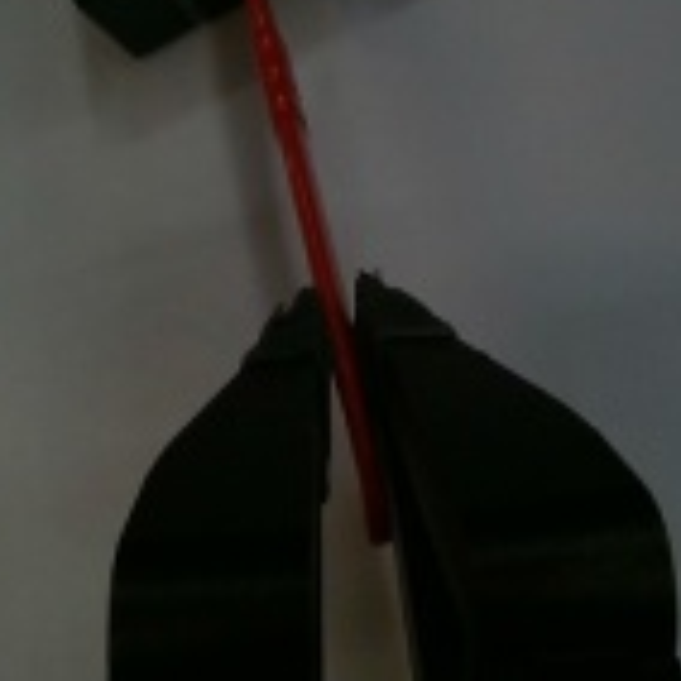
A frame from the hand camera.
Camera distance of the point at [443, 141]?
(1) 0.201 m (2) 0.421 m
1
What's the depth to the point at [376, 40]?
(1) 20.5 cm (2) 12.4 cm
1
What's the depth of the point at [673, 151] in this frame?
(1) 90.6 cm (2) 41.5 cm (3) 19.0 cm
3
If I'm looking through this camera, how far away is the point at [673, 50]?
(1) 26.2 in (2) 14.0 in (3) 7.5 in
3
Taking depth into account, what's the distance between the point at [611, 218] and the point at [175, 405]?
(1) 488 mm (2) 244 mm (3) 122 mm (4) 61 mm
3
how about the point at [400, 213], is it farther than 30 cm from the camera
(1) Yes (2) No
2
